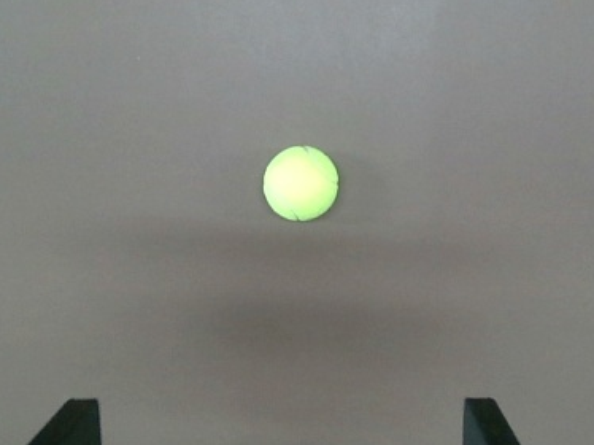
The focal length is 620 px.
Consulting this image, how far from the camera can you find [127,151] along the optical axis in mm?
579

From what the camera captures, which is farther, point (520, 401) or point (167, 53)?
point (520, 401)

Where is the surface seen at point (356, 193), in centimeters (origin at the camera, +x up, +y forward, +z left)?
(2.8, 57.5, -5.6)

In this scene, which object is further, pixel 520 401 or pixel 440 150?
pixel 520 401

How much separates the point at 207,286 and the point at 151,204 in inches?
3.73

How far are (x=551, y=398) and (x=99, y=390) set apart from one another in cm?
44.4

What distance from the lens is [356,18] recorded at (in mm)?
542

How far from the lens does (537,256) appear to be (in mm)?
576

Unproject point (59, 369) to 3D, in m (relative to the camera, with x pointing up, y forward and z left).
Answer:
(-0.144, 0.626, 0.233)

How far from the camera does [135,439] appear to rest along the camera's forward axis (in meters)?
0.64

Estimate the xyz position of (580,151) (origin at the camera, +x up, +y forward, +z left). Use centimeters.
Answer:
(6.5, 55.4, -26.2)

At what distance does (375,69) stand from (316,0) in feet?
0.27

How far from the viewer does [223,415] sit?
62.6cm

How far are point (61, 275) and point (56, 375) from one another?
0.10m

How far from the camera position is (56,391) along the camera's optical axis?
63.1 cm

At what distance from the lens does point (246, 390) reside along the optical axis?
619 mm

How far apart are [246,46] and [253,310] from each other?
0.25 meters

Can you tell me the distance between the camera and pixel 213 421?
62.7cm

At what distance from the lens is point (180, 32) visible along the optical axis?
0.55 meters

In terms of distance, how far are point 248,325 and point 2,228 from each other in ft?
0.83
